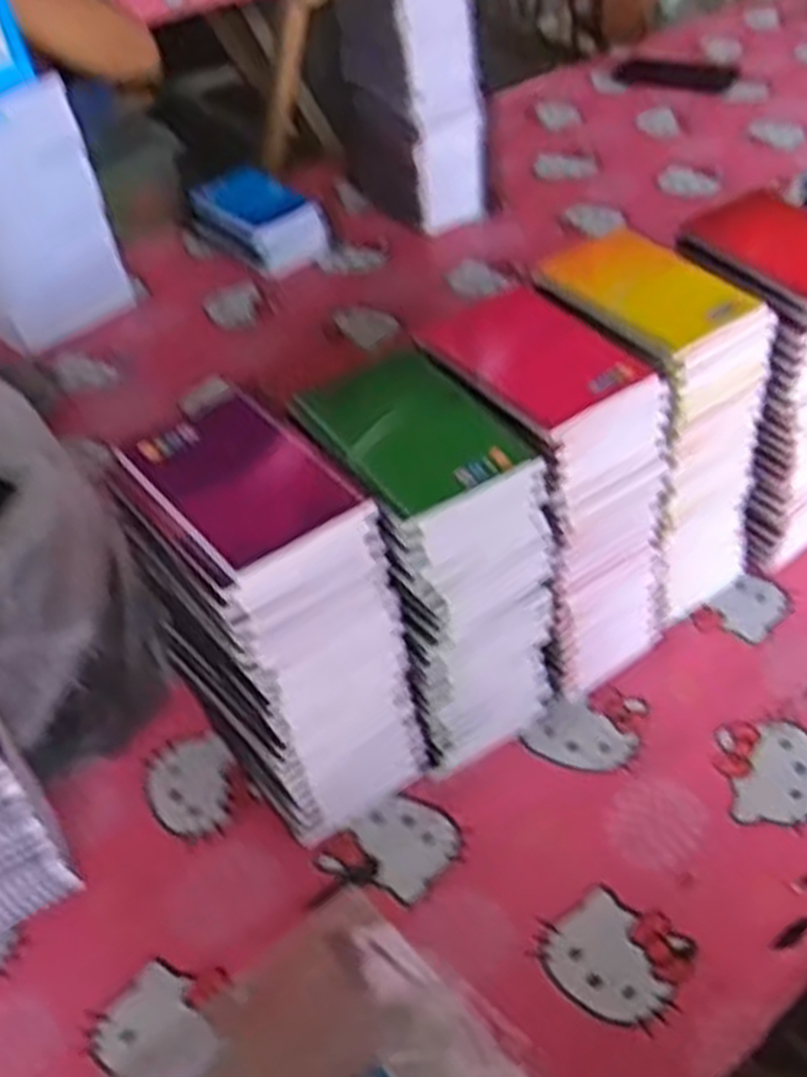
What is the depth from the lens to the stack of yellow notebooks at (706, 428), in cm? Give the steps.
Edge pixels: (608, 231), (737, 580)
Actual size across the view: about 26.1 cm
Size in pixels = sqrt((737 - 608)^2 + (580 - 231)^2) = 372 px
Focal length: about 1050 px
Depth = focal length * actual size / size in pixels = 1050 * 26.1 / 372 = 73.7 cm
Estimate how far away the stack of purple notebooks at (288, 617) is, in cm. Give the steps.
Edge pixels: (207, 403), (351, 823)
Actual size across the view: about 26.5 cm
Size in pixels = sqrt((351 - 207)^2 + (823 - 403)^2) = 444 px
Depth = focal length * actual size / size in pixels = 1050 * 26.5 / 444 = 62.7 cm
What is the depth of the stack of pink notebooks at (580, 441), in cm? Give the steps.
Edge pixels: (510, 288), (653, 646)
Actual size across the view: about 25.8 cm
Size in pixels = sqrt((653 - 510)^2 + (646 - 288)^2) = 386 px
Depth = focal length * actual size / size in pixels = 1050 * 25.8 / 386 = 70.2 cm
